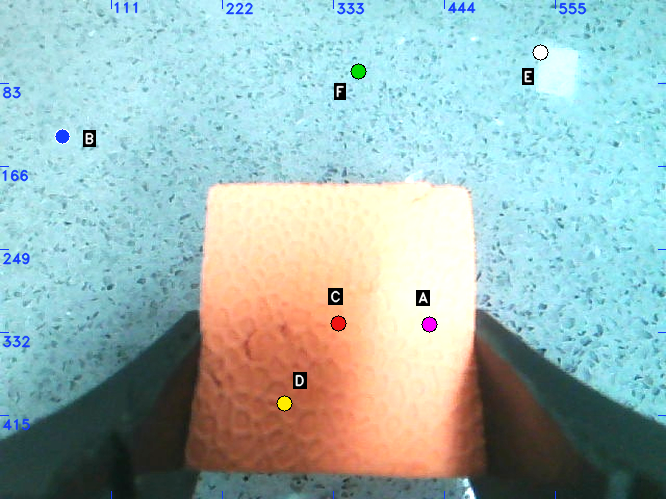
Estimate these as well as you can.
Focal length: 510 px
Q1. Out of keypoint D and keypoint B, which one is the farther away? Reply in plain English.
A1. It's keypoint B.

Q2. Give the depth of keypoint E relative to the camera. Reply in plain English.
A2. That's 20.5 cm.

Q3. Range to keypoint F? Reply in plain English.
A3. The camera is 20.5 cm from keypoint F.

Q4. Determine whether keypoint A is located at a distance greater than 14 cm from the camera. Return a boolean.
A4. False

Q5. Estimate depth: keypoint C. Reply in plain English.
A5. 10.3 cm or so.

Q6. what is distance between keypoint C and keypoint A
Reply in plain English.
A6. Approximately 1.8 cm.

